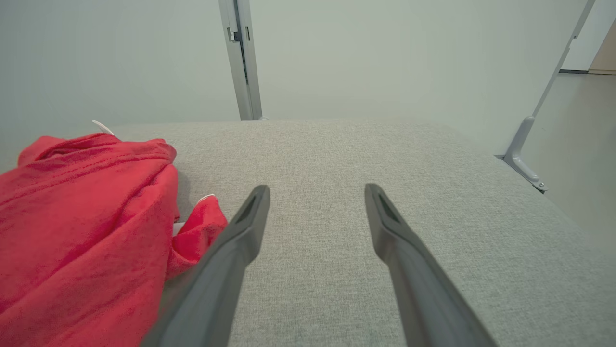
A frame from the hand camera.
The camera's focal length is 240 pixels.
So how far away from us is the point at (81, 68) in this picture (mm)? Reply in plain English.
Roughly 661 mm.
is the point at (359, 149) nearer to camera compared to the point at (98, 116)
Return a boolean.
true
Depth of the point at (444, 26) minus depth of the point at (233, 169) (mm)? Reply in plain English.
I'd say 347 mm.
